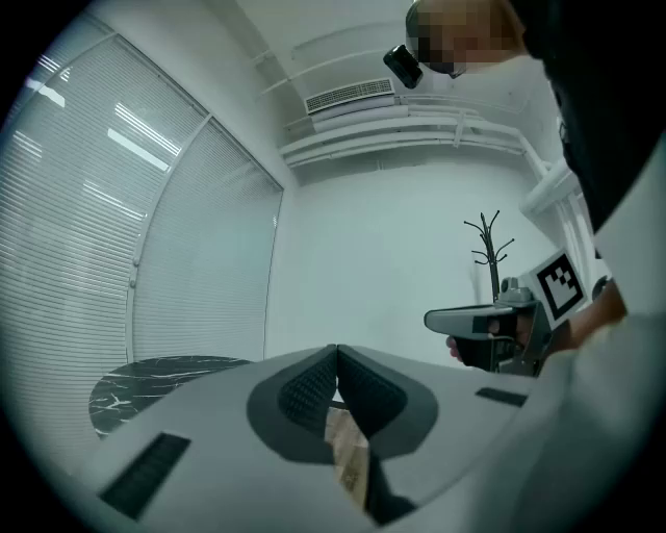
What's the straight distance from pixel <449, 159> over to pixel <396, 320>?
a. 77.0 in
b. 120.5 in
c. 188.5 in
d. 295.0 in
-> a. 77.0 in
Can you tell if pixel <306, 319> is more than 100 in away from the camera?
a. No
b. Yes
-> a. No
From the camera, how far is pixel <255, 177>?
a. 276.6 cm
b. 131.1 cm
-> b. 131.1 cm
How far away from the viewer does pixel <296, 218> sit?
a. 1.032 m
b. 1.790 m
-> b. 1.790 m
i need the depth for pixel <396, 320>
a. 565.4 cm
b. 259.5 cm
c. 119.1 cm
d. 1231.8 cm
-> c. 119.1 cm
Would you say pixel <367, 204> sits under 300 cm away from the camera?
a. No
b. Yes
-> b. Yes
